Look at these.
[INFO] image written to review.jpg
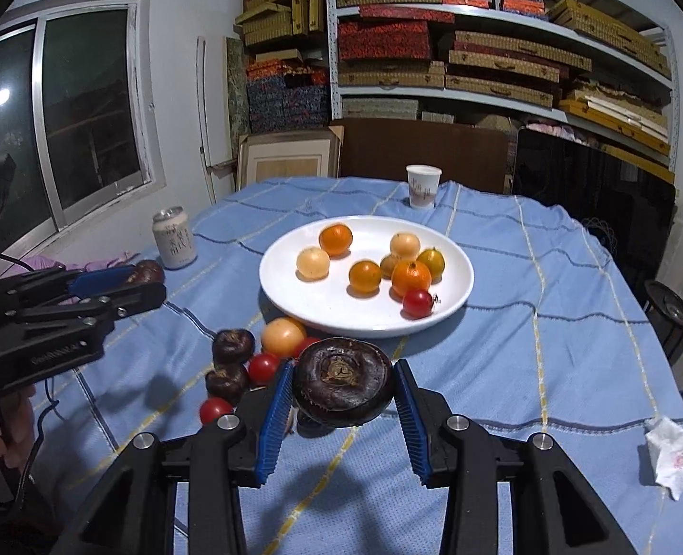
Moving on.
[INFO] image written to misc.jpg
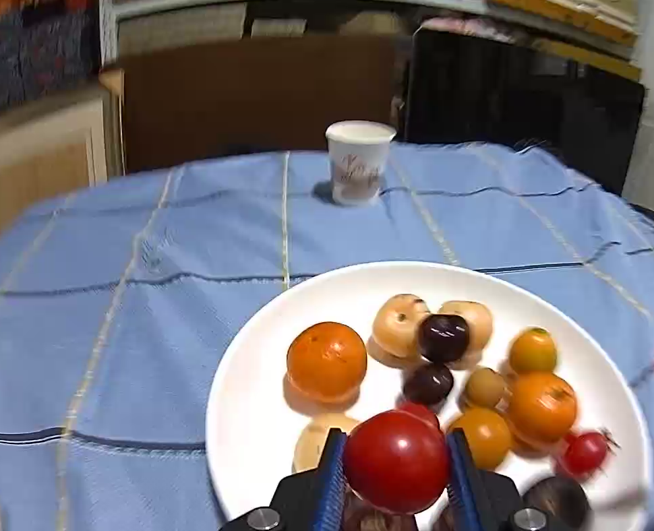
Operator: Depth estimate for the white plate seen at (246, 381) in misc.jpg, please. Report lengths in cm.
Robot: 22.8 cm
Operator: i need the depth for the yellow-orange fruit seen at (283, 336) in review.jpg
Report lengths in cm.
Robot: 26.2 cm
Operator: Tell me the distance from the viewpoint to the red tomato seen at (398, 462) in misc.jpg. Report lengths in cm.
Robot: 9.8 cm
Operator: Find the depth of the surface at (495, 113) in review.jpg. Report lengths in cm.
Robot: 114.2 cm
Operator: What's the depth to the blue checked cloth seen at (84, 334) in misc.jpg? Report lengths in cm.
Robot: 29.8 cm
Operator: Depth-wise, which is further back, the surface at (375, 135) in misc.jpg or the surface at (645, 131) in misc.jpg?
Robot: the surface at (645, 131) in misc.jpg
